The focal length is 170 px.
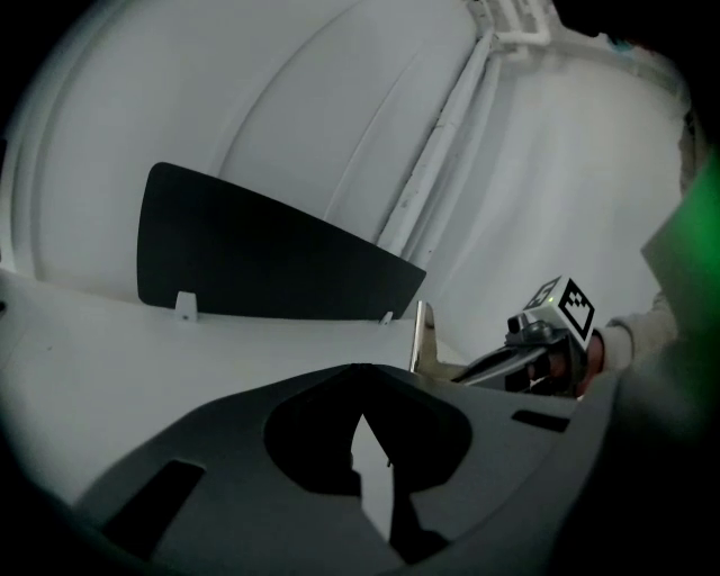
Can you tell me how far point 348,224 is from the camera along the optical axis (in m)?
0.497

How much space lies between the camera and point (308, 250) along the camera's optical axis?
324mm

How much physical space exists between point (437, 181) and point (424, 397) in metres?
0.817

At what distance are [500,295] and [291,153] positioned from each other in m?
1.003

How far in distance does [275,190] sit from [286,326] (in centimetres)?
31.3

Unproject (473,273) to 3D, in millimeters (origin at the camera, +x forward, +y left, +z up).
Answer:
(809, -606, 58)

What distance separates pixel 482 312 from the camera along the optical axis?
752 mm

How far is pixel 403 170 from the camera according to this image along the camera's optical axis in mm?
510

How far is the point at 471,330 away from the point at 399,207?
0.700 meters

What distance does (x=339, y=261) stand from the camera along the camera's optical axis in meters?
0.382

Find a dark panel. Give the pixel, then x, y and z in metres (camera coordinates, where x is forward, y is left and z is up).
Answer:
(248, 253), at (0.257, 0.190, 0.053)

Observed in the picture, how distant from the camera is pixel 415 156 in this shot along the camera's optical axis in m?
0.508

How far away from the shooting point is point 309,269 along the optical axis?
0.348 metres

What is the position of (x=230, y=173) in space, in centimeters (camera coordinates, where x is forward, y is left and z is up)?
(25.5, 26.0, 22.3)

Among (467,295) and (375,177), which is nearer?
(375,177)

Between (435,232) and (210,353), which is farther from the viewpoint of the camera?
(435,232)

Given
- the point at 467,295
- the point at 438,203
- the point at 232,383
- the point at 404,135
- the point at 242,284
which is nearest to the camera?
the point at 232,383

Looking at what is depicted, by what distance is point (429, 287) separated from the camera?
918 millimetres
